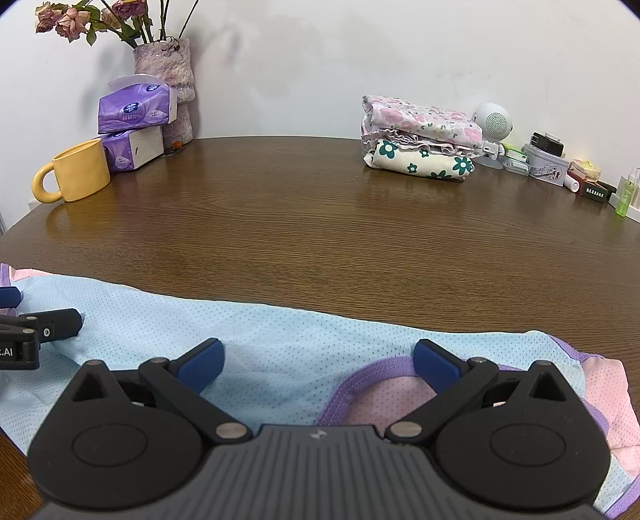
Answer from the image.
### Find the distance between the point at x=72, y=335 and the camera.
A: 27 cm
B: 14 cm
B

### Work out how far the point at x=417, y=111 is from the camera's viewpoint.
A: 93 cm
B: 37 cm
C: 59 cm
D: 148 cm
B

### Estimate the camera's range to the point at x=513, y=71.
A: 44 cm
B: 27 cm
A

